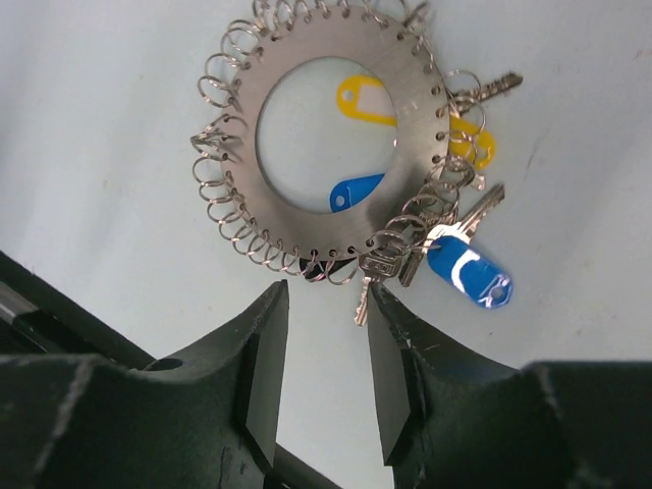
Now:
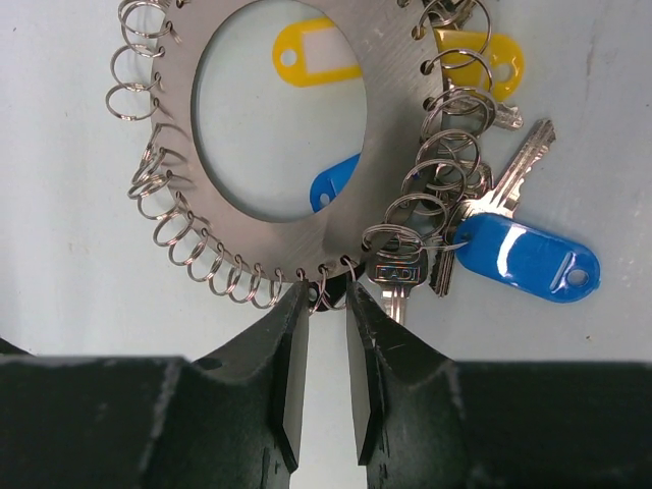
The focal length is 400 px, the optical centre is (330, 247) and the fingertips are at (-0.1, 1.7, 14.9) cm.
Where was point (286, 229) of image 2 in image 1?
[310, 218]
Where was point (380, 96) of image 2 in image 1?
[406, 145]
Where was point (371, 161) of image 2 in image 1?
[388, 185]
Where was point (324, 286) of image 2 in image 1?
[332, 265]
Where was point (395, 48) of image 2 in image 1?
[423, 118]
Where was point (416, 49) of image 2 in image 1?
[435, 122]
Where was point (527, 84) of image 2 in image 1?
[493, 164]
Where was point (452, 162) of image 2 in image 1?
[440, 199]
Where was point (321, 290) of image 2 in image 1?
[328, 268]
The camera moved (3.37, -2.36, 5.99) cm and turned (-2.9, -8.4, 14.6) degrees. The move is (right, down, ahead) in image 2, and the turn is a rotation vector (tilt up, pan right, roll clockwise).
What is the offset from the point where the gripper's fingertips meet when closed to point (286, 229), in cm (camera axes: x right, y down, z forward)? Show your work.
In image 1: (310, 218)
Lens distortion: small
Corrected for the turn = (310, 218) rotated by (2.9, 8.4, -14.6) degrees = (359, 196)
Disparity in x = 359 - 286 = 73 px
Pixels from centre = 359 - 330 = 29 px
Depth = (focal length * move right - pixels from centre * move ahead) / disparity = (400 * 3.37 - 29 * 5.99) / 73 = (1348 - 173.71) / 73 = 1174.29 / 73 = 16.1 cm
Right of the camera = (x - centre x) * depth / focal length = (286 - 330) * 16.1 / 400 = -1.8 cm
Down from the camera = (y - centre y) * depth / focal length = (229 - 247) * 16.1 / 400 = -0.7 cm
Offset = (right, down, depth) - fingertips = (-1.8, -0.7, 16.1) - (-0.1, 1.7, 14.9) = (-1.7, -2.4, 1.2) cm
Between the fingers? no
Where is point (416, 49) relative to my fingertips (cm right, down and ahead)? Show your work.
In image 1: (435, 122)
Lens distortion: small
Corrected for the turn = (435, 122) rotated by (2.9, 8.4, -14.6) degrees = (462, 61)
Disparity in x = 462 - 416 = 46 px
Pixels from centre = 462 - 330 = 132 px
Depth = (focal length * move right - pixels from centre * move ahead) / disparity = (400 * 3.37 - 132 * 5.99) / 46 = (1348 - 790.68) / 46 = 557.32 / 46 = 12.1 cm
Right of the camera = (x - centre x) * depth / focal length = (416 - 330) * 12.1 / 400 = 2.6 cm
Down from the camera = (y - centre y) * depth / focal length = (49 - 247) * 12.1 / 400 = -6.0 cm
Offset = (right, down, depth) - fingertips = (2.6, -6.0, 12.1) - (-0.1, 1.7, 14.9) = (2.7, -7.7, -2.8) cm
Between the fingers? no
